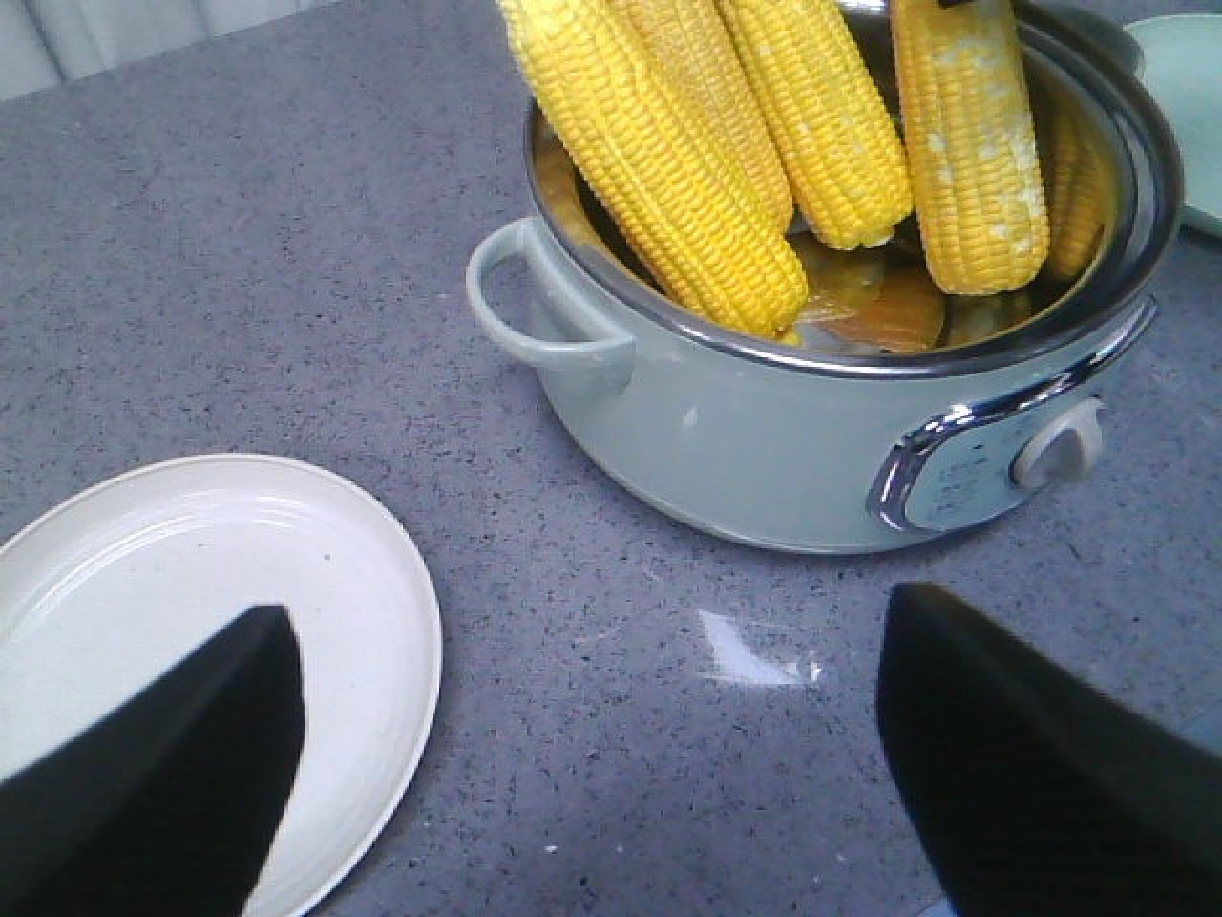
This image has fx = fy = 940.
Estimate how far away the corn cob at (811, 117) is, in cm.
38.4
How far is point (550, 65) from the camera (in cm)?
34.2
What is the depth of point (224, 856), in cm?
9.6
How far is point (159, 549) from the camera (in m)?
0.400
